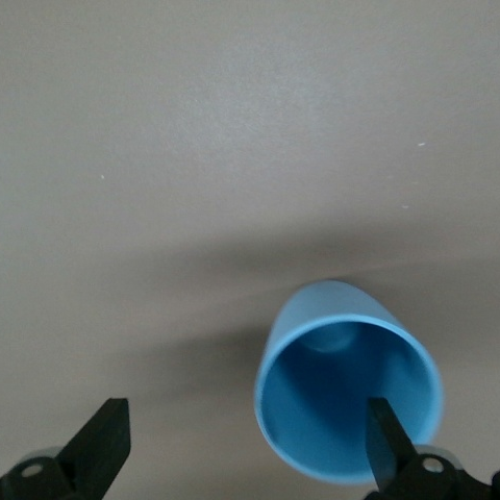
does the blue cup at (349, 400) fall within 1.6 inches of gripper tips
(yes/no)
no
